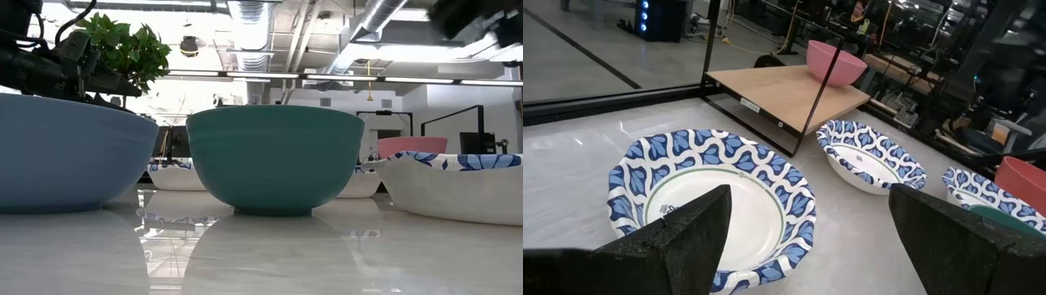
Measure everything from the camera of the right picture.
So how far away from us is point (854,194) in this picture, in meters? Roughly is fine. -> 0.38
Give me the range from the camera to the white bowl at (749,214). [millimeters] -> 271
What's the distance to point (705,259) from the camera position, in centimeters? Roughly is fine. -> 8
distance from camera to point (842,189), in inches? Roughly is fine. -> 15
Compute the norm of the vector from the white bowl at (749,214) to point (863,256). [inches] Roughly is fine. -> 5
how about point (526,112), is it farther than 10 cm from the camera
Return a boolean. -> true
